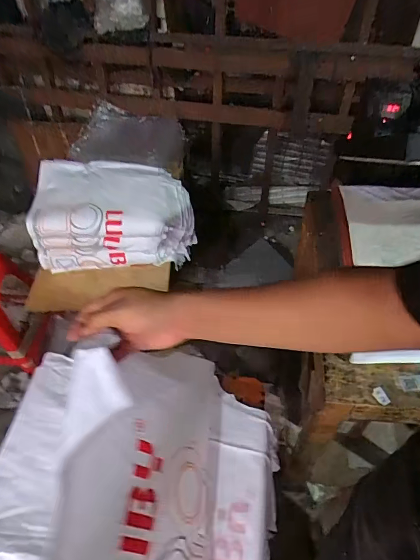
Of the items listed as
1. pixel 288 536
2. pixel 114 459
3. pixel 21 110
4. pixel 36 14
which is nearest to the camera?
pixel 114 459

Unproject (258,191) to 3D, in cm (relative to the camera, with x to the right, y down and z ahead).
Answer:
(23.9, -43.5, 189.5)

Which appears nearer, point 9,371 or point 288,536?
point 288,536

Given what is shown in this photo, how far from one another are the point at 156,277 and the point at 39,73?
1.241 meters

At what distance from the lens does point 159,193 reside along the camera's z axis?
1.096 m

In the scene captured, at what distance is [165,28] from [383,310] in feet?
5.348

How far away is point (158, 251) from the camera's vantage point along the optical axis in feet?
3.728

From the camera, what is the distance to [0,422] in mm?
1499

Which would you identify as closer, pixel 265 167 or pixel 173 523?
pixel 173 523

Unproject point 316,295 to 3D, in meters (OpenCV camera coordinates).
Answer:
(0.123, 0.018, 0.444)

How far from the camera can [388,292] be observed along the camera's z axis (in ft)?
1.339

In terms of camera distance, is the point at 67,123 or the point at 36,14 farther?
the point at 67,123

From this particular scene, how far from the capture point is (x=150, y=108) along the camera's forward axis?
183.3cm

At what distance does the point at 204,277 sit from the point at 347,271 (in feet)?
4.556

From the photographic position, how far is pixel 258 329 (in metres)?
0.460

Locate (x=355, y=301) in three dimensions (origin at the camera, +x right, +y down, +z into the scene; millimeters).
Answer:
(161, 24, 425)

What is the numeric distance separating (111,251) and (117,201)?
0.142 m

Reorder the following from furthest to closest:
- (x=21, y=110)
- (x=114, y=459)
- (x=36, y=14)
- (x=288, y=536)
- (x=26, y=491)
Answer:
1. (x=21, y=110)
2. (x=36, y=14)
3. (x=288, y=536)
4. (x=26, y=491)
5. (x=114, y=459)

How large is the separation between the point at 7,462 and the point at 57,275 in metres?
0.600

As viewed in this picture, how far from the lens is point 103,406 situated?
1.406 feet

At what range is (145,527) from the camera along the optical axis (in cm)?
45.2

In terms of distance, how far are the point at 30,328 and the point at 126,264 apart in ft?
2.178

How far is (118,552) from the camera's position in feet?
1.369
